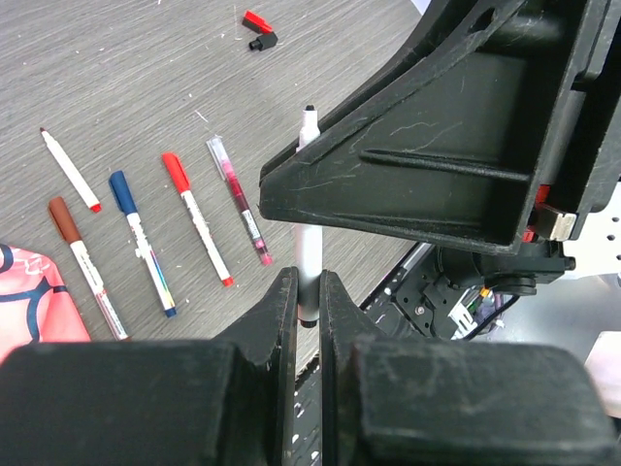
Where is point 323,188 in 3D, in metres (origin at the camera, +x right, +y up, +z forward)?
(0.004, 0.014, 0.118)

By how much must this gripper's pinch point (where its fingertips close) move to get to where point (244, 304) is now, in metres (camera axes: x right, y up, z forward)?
(-0.064, -0.052, 0.227)

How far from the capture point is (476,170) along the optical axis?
0.379 ft

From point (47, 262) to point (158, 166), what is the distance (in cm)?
12.8

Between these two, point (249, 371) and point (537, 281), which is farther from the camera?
point (537, 281)

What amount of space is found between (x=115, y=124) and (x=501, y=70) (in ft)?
1.166

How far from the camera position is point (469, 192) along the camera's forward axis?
0.121 m

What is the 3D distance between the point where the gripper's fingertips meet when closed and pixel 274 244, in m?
0.254

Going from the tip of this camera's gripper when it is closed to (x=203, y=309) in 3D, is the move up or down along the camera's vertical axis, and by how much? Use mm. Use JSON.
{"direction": "down", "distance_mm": 54}

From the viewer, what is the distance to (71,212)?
1.091 ft

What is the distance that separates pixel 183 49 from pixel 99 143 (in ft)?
0.454

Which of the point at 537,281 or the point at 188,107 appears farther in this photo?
the point at 188,107

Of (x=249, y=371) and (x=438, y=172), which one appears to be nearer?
(x=249, y=371)

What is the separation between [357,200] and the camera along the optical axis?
0.120 metres

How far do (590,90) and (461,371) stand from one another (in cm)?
11.2

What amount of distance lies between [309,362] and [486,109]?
0.331 m

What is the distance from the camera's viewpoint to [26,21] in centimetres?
34.9

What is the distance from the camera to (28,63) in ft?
1.125

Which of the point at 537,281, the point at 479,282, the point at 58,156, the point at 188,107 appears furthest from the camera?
the point at 479,282

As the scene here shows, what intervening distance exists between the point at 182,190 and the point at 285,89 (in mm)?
176

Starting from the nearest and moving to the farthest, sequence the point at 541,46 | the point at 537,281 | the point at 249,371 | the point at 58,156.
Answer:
the point at 249,371, the point at 541,46, the point at 58,156, the point at 537,281

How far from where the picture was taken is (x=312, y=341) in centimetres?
39.7

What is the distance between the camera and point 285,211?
0.120 m

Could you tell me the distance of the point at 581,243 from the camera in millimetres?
337

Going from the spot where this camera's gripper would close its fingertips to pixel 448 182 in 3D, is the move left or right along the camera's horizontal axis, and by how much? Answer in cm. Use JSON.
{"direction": "right", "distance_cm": 4.6}

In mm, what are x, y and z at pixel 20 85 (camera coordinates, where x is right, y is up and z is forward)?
(-259, 133, 337)

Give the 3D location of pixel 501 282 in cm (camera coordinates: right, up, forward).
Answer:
(18.8, -4.8, 37.4)
